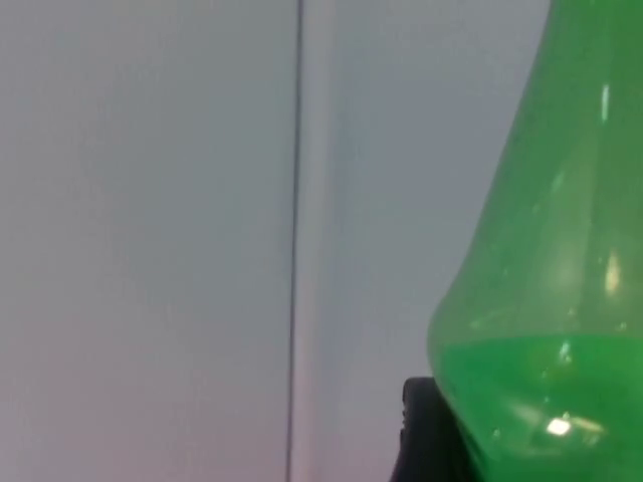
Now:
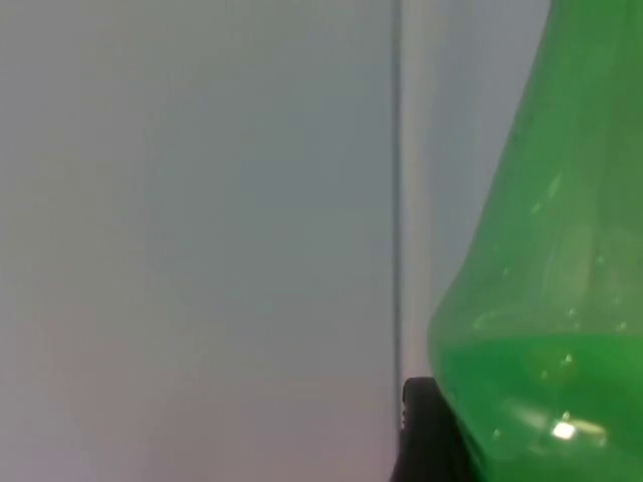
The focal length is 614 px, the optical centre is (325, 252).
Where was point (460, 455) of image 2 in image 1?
on the gripper
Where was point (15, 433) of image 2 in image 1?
out of view
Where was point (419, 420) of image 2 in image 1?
on the gripper
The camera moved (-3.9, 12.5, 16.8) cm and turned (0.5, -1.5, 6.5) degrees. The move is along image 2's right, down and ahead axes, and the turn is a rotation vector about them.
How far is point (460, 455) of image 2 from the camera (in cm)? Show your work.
In image 1: it moves with the camera, so can't triangulate
Depth ≈ 8.6 cm
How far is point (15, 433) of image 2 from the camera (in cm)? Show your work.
In image 1: out of view, so can't triangulate
Depth ≈ 25.2 cm
